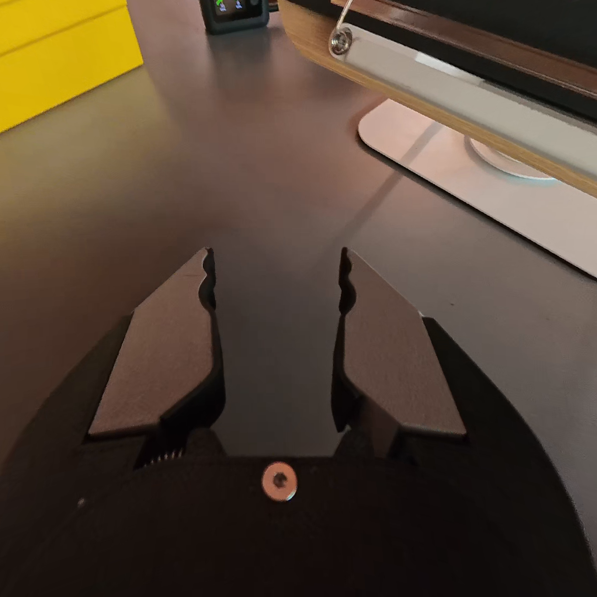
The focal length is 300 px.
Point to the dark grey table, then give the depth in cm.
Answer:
[231,191], 22.2 cm

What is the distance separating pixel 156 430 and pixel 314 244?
0.162 m

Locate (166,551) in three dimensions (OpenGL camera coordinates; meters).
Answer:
(-0.019, -0.036, -0.044)

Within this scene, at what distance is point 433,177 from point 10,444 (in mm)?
310

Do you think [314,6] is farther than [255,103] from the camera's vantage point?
No

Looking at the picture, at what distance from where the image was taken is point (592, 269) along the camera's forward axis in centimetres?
19.8

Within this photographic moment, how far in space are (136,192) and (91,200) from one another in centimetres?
3.5

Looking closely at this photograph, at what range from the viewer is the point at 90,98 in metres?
0.269

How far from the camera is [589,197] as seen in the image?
0.730ft

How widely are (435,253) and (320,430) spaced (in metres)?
0.134

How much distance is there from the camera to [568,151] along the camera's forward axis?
0.118m

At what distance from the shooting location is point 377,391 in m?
0.072

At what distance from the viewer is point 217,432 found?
155 mm

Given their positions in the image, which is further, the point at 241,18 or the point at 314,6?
the point at 241,18

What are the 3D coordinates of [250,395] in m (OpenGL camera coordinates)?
(-0.027, -0.052, -0.163)

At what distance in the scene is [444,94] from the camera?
13.0 centimetres

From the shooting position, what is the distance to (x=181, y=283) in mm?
103

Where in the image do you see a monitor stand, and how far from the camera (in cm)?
(499, 191), 22.3 cm

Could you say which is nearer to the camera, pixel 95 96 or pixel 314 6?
pixel 314 6
